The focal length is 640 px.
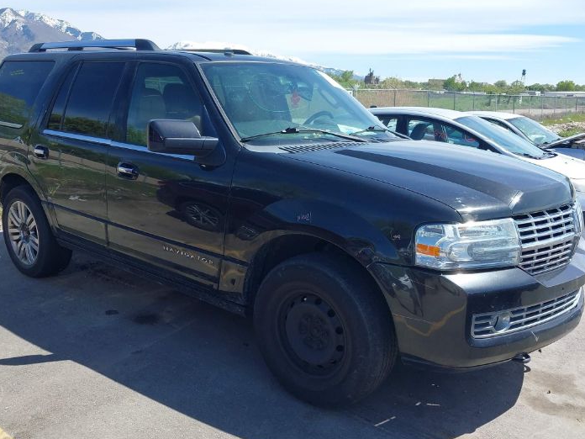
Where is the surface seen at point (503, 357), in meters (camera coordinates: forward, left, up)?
(3.37, -1.12, -0.73)

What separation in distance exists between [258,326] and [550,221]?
71.3 inches

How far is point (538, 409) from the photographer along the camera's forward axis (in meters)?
3.83

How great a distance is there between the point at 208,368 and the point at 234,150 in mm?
1452

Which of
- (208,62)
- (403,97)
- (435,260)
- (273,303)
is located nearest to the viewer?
(435,260)

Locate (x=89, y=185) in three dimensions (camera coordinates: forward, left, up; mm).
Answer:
(4924, 1574, 264)

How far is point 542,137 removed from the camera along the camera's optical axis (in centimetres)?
1082

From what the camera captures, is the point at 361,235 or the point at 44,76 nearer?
the point at 361,235

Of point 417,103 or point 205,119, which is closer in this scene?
point 205,119

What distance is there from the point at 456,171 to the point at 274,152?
1.09 meters

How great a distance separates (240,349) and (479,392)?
1638 mm

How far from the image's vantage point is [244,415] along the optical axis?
11.9 feet

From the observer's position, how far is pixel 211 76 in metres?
4.34

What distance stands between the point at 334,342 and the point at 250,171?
45.0 inches

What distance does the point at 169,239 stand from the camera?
4.37m

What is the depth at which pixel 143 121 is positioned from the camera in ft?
15.1

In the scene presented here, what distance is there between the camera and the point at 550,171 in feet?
13.6

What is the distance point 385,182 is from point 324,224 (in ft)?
1.33

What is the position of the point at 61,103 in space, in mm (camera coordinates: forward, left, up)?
(5292, 1920, 969)

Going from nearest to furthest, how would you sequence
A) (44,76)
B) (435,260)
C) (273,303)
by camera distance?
1. (435,260)
2. (273,303)
3. (44,76)

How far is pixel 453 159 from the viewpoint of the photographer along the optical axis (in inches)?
159

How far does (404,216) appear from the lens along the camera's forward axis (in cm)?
326

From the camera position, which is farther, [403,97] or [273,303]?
[403,97]
